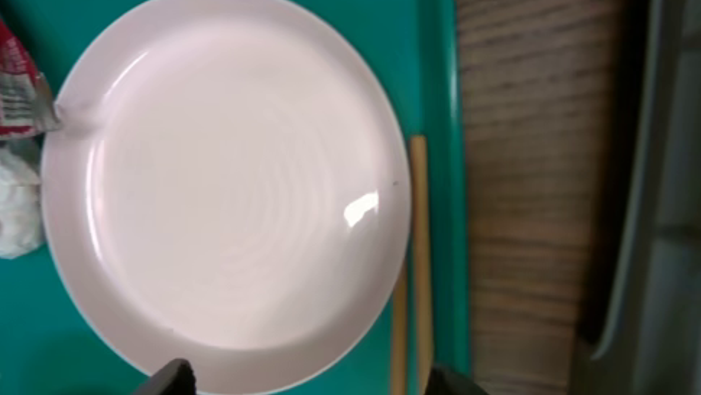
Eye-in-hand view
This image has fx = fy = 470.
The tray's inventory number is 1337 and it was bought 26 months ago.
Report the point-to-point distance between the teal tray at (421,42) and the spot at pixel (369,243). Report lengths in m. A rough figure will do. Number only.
0.09

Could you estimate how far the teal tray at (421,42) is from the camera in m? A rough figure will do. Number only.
0.20

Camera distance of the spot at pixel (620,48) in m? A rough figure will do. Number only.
0.19

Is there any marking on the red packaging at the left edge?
Yes, it has a pale patch with what looks like a barcode or small print on it.

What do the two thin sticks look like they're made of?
Wood, possibly bamboo

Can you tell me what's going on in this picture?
A round, glossy, empty white plate sits on a teal tray beside a pair of thin sticks, with a crumpled white item and a red wrapper at the left and a wood-grained surface to the right.

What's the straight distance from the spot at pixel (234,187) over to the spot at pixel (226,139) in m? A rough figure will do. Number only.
0.02

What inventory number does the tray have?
1337

